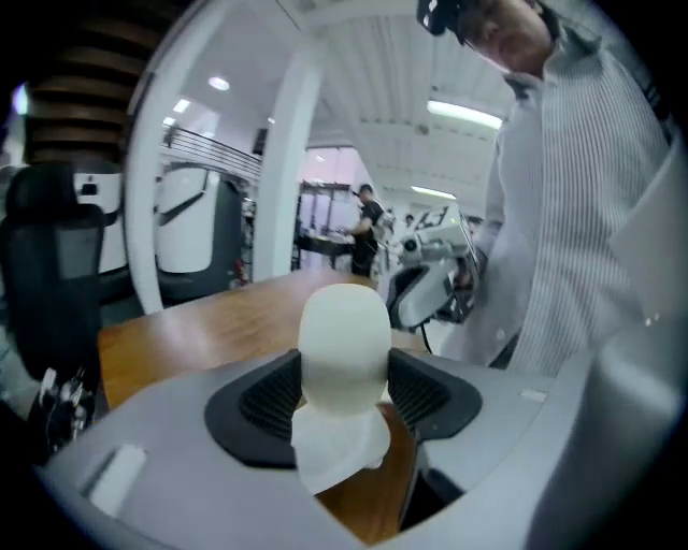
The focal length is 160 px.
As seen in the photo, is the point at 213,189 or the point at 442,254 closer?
the point at 442,254

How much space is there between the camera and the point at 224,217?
43.81 inches

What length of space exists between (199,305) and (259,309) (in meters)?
0.174

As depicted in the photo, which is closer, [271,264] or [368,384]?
[368,384]

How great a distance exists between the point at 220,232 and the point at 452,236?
1.502 m

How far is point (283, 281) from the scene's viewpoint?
0.667m

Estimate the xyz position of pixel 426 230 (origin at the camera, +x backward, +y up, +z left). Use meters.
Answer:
(-0.213, 0.061, -0.117)

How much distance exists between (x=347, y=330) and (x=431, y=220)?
22.3 cm

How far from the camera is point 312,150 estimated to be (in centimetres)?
526.5

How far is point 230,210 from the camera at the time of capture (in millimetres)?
1153

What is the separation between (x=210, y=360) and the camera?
217 millimetres

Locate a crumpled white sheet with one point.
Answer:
[340,446]

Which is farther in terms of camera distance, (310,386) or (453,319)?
(453,319)

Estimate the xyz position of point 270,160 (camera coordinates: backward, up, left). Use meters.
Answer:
(-1.061, 0.890, 0.582)

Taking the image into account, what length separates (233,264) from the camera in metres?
1.304

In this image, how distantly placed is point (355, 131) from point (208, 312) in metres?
3.445

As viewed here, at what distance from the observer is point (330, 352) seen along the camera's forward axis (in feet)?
0.281

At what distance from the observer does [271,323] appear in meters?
0.372
